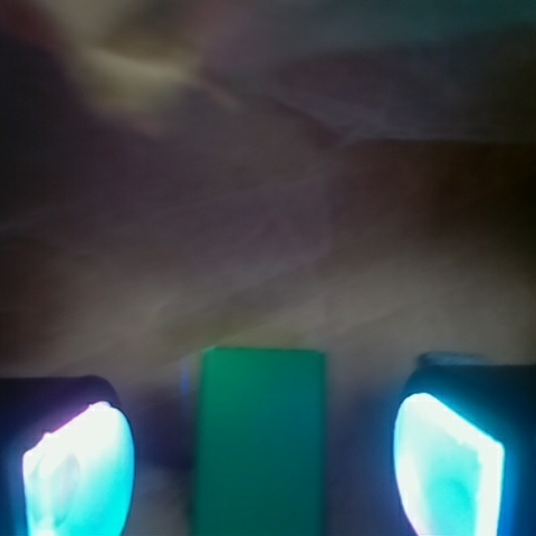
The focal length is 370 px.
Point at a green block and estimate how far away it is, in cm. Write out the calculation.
Pixel: (260, 419)
Opposite edges: (198, 441), (324, 444)
Size in the image = √((324 - 198)² + (444 - 441)²) = 126 px
Physical size ≈ 2.8 cm
Depth = focal length × physical size / size in the image = 370 × 2.8 / 126 = 8.2 cm
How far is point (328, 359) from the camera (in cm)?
9.4
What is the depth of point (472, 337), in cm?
9.3
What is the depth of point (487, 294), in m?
0.093
